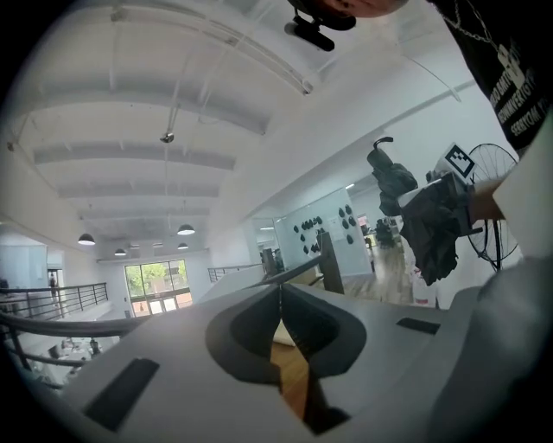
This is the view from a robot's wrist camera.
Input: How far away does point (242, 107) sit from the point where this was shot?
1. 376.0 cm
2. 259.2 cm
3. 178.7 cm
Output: 3
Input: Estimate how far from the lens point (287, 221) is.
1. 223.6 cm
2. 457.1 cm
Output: 2
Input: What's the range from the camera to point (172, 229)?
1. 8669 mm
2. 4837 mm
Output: 2
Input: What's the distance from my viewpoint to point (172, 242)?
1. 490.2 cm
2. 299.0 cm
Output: 1
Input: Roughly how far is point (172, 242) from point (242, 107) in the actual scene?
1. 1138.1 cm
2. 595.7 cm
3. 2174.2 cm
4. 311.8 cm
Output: 2
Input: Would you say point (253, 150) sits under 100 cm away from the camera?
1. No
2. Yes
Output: 1
